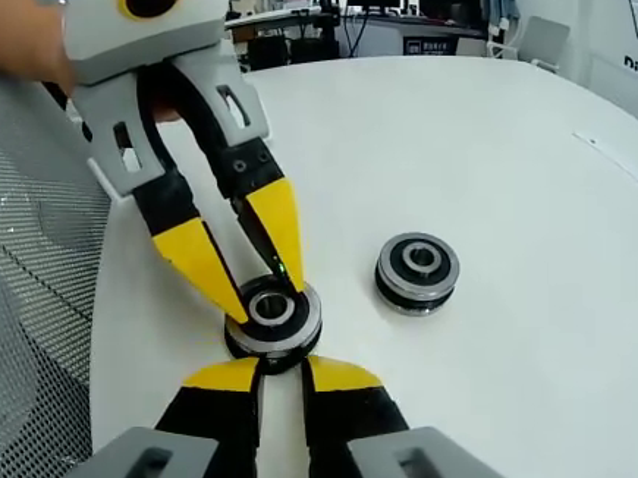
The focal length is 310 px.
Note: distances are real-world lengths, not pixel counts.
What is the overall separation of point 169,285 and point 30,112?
0.208 metres

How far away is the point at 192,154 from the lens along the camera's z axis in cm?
27.8

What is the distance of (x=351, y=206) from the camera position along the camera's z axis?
0.210 m

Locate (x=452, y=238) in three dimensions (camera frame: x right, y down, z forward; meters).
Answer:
(0.085, 0.001, 0.184)

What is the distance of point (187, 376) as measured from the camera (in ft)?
0.398

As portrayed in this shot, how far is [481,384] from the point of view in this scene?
0.375 ft

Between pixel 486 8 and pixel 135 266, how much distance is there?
8.663ft

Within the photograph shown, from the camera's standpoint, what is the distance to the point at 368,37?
1.915m

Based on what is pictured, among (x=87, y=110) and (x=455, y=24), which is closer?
(x=87, y=110)

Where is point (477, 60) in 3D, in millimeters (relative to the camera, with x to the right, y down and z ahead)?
(444, -453, 651)

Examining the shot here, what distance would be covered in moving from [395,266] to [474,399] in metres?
0.075

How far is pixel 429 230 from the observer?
0.619 feet

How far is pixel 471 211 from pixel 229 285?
17.0cm

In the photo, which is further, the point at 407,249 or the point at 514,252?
the point at 514,252

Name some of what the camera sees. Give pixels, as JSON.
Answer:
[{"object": "rubber ring", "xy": [273, 318]}]

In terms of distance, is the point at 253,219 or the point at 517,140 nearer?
the point at 253,219

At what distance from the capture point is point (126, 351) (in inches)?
5.00

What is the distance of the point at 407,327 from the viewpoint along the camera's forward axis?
0.460 ft
